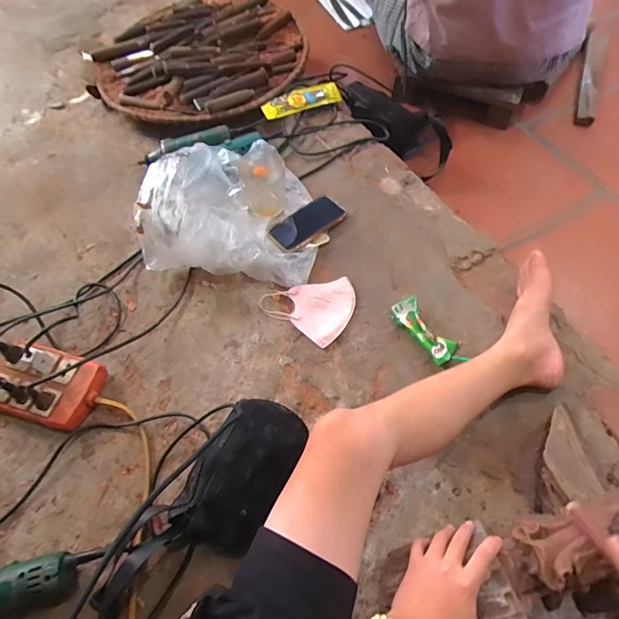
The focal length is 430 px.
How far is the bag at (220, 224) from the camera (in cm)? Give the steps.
Edge pixels: (135, 201), (310, 201)
Physical size: about 32.0 cm
Apparent size = 310 - 135 = 175 px
Distance = focal length * physical size / apparent size = 430 * 32.0 / 175 = 78.6 cm
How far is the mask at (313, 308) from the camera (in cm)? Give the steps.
Edge pixels: (258, 306), (355, 306)
Physical size: about 16.9 cm
Apparent size = 355 - 258 = 97 px
Distance = focal length * physical size / apparent size = 430 * 16.9 / 97 = 74.9 cm
